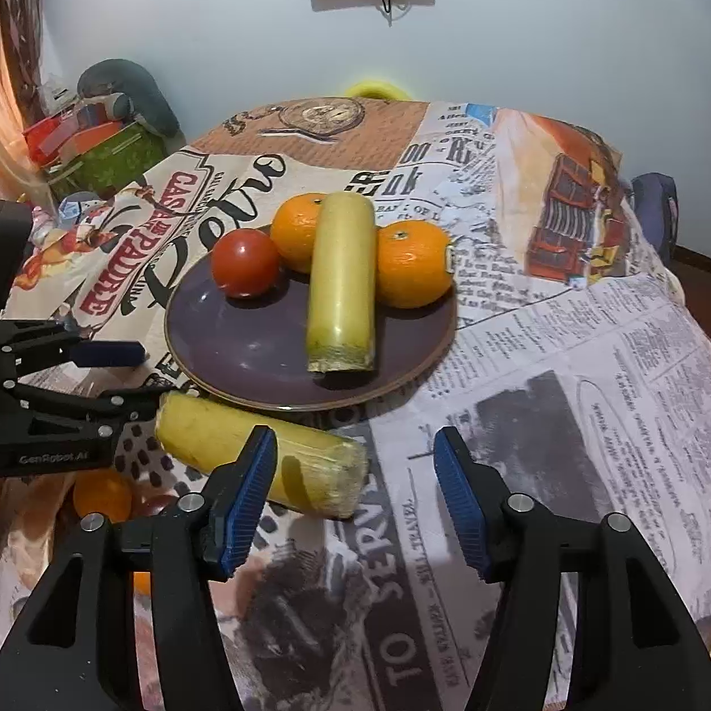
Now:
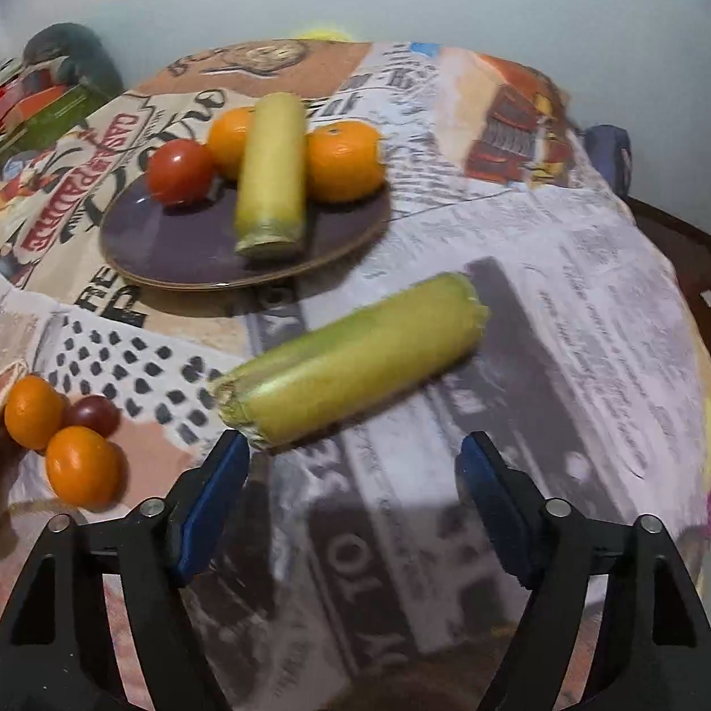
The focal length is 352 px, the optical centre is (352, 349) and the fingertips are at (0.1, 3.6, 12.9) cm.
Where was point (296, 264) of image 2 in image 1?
[368, 389]
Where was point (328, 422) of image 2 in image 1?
[392, 544]
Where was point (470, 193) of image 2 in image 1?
[531, 294]
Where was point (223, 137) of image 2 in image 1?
[288, 229]
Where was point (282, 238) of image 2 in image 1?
[355, 366]
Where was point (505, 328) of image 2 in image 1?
[559, 447]
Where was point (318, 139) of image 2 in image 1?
[386, 243]
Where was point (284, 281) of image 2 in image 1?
[355, 404]
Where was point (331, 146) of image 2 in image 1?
[400, 253]
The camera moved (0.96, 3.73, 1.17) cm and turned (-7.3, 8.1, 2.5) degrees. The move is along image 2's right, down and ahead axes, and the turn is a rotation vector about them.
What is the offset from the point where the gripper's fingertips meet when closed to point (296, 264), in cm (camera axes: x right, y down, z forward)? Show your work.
Match in image 1: (368, 389)
Lens distortion: small
With the camera's turn undone = (368, 389) rotated by (7.3, -8.1, -2.5) degrees = (319, 344)
Parallax in y = 344 - 264 = 80 px
Pixels from centre = 344 - 349 = -5 px
Depth = (focal length × move down - pixels from centre × move ahead) / parallax = (352 × 3.73 - (-5) × 1.17) / 80 = (1312.96 - (-5.85)) / 80 = 1318.81 / 80 = 16.5 cm
Right of the camera = (x - centre x) × depth / focal length = (296 - 352) × 16.5 / 352 = -2.6 cm
Down from the camera = (y - centre y) × depth / focal length = (264 - 349) × 16.5 / 352 = -4.0 cm
Offset = (right, down, depth) - fingertips = (-2.6, -4.0, 16.5) - (0.1, 3.6, 12.9) = (-2.7, -7.6, 3.6) cm
Between the fingers? no
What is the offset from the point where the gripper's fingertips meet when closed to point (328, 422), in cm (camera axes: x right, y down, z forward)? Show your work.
Match in image 1: (392, 544)
Lens distortion: too large to triangulate
Depth by eye ≈ 12.9 cm
Right of the camera = (x - centre x) × depth / focal length = (328 - 352) × 12.9 / 352 = -0.9 cm
Down from the camera = (y - centre y) × depth / focal length = (422 - 349) × 12.9 / 352 = 2.7 cm
Offset = (right, down, depth) - fingertips = (-0.9, 2.7, 12.9) - (0.1, 3.6, 12.9) = (-1.0, -0.9, 0.0) cm
Between the fingers? yes
